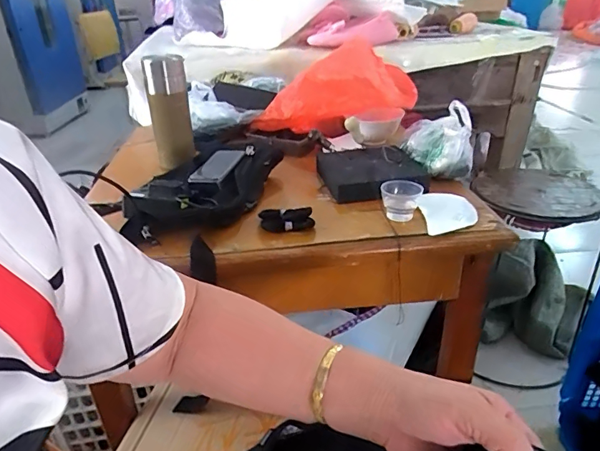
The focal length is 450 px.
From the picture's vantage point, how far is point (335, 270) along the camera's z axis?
0.591 m

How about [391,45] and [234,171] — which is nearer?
[234,171]

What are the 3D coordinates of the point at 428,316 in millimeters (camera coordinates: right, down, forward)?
(286, 202, 1009)

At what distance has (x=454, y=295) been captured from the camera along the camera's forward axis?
640 mm

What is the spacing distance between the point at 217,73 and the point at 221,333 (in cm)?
83.5

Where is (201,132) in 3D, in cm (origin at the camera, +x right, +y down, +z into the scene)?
(-20.0, -19.0, 92.2)

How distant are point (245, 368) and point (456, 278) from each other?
0.364m

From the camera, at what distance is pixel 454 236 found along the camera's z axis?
59.1cm

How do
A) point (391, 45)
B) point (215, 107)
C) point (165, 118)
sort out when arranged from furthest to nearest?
point (391, 45), point (215, 107), point (165, 118)

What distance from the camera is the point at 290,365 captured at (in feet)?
1.132

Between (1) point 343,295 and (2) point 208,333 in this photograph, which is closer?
(2) point 208,333

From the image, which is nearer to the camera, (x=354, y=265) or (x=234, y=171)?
(x=354, y=265)

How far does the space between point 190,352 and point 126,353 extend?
60mm

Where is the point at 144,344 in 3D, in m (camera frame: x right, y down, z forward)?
(-0.115, 0.088, 0.334)

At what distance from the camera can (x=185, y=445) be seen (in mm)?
650

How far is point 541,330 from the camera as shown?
1.131m

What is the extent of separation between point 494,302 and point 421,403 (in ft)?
3.256

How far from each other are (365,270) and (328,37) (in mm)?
717

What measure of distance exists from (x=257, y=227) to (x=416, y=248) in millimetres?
214

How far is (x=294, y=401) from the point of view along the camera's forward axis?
1.131ft

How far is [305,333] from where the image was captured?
0.371 metres

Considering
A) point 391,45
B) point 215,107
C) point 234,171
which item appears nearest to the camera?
point 234,171

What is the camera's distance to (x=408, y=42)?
3.616ft
